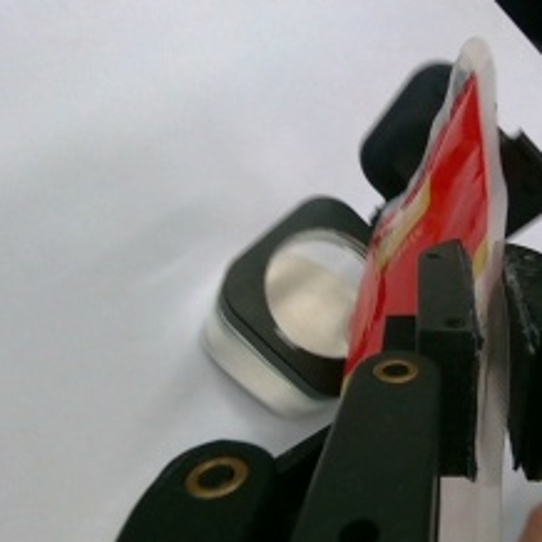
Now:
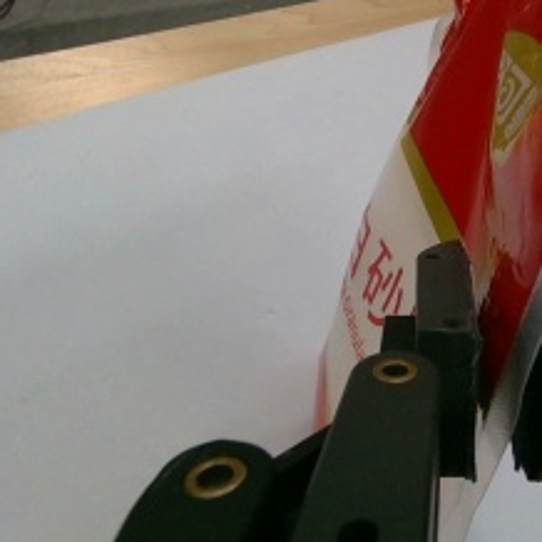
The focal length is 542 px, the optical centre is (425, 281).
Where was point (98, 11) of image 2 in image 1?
out of view
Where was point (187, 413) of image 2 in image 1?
out of view
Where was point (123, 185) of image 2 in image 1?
out of view
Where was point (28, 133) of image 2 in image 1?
out of view
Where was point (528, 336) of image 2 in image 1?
on the gripper
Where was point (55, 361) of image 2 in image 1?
out of view
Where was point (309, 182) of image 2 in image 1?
out of view
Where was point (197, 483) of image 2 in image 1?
on the gripper
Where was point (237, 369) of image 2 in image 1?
out of view
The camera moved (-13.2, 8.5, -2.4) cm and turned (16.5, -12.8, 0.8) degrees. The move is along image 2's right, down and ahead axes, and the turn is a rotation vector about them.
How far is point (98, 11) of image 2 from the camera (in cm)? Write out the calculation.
Same point in image 1: out of view, so can't triangulate
Estimated depth ≈ 134.1 cm
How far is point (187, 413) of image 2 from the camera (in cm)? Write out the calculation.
Same point in image 1: out of view, so can't triangulate
Estimated depth ≈ 21.7 cm
